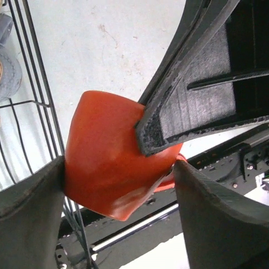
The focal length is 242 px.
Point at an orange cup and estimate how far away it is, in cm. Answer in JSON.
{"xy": [105, 151], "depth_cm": 11.1}
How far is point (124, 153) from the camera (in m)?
0.111
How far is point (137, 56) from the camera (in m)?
0.393
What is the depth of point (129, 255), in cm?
46.4
